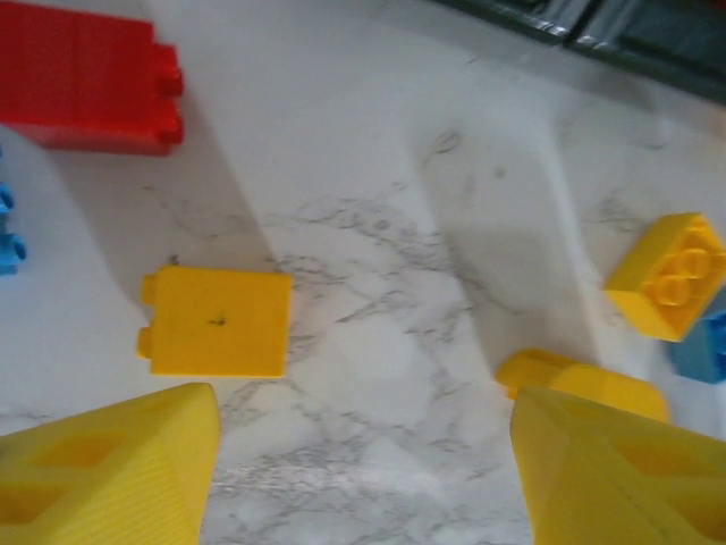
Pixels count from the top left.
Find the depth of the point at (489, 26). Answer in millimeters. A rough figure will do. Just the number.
186
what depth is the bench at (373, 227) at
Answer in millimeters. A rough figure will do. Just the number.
175
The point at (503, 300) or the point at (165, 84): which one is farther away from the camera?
point at (503, 300)
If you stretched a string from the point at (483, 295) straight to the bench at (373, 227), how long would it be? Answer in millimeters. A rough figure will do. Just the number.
56
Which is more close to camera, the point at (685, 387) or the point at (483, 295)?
point at (483, 295)
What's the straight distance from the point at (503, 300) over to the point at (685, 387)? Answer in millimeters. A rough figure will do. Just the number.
114
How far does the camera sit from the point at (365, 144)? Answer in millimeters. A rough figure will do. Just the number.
173
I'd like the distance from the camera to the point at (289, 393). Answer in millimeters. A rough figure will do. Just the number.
168
